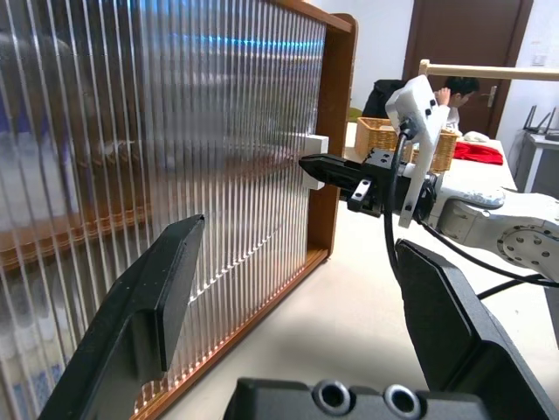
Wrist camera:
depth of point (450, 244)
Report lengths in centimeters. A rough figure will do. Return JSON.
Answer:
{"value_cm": 31}
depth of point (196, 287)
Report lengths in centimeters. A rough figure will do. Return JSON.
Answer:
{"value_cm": 25}
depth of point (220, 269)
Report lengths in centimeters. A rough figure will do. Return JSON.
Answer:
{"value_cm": 27}
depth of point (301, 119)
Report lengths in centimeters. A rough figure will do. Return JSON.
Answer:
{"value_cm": 33}
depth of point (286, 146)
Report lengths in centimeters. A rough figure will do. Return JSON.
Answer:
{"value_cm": 32}
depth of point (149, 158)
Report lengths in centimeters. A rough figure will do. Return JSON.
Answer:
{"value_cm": 20}
